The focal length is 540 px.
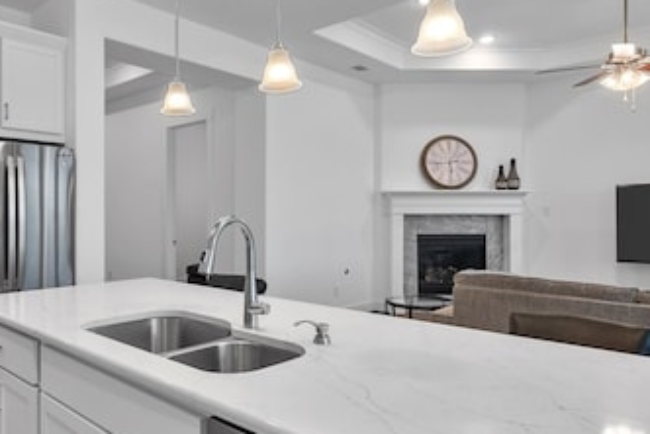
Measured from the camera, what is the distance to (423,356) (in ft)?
4.82

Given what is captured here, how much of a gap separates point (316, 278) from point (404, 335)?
159 inches

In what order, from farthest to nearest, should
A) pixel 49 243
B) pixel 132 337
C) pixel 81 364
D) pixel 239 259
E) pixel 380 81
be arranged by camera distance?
1. pixel 380 81
2. pixel 239 259
3. pixel 49 243
4. pixel 132 337
5. pixel 81 364

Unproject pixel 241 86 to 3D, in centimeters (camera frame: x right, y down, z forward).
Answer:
(-84, -126, 518)

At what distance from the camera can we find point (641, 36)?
583 centimetres

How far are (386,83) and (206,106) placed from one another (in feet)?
7.00

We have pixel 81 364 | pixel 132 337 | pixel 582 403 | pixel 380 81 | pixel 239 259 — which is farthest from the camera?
pixel 380 81

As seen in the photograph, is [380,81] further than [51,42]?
Yes

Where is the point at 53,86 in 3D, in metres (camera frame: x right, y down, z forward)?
(-1.81, -0.87, 3.34)

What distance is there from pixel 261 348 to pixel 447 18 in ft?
3.88

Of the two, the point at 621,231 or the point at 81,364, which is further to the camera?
the point at 621,231

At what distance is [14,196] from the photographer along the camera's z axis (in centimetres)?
298

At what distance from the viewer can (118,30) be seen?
3.62 meters

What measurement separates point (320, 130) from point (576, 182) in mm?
2902

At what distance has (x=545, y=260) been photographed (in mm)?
6580

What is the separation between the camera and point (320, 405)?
1.06 m

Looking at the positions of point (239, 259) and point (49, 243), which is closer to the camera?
point (49, 243)

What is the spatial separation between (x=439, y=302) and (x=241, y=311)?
4236 mm

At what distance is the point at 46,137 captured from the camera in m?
3.34

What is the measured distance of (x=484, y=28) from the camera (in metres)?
5.41

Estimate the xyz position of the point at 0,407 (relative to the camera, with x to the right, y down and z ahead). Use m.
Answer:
(-1.20, 0.71, 1.82)

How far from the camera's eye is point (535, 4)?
4901 mm

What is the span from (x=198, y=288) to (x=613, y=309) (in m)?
2.13
